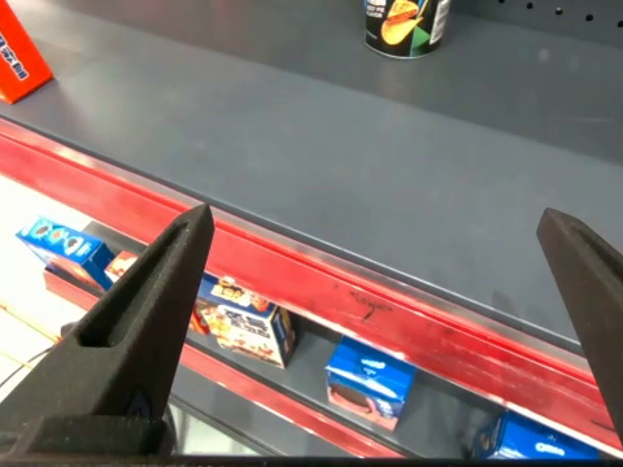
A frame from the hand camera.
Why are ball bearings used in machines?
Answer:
They reduce friction between moving parts so that the parts turn smoothly.
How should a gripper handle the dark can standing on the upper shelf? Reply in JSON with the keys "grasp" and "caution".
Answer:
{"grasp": "close the fingers around the sides of the can and keep it upright", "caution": "squeeze gently so the can is not dented or tipped over"}
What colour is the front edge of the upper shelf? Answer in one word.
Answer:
Red
Camera-to-shelf at [456, 169] range? In centimeters, please. A rough figure will do.
Answer:
30 centimeters
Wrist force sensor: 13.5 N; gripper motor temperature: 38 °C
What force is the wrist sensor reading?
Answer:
13.5 N
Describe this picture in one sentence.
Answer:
A gripper's dark fingers reach toward grey store shelves with red front edges, which hold a few packaged snacks.
